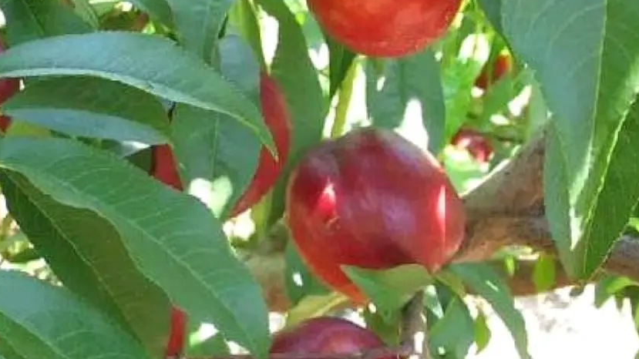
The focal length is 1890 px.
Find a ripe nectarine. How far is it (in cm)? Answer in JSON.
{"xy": [371, 207], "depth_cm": 76.5}
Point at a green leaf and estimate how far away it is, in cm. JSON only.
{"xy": [128, 68], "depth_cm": 61.0}
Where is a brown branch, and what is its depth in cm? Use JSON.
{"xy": [284, 358], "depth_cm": 73.2}
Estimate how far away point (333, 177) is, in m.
0.771
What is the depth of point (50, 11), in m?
0.689
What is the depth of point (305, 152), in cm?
79.2
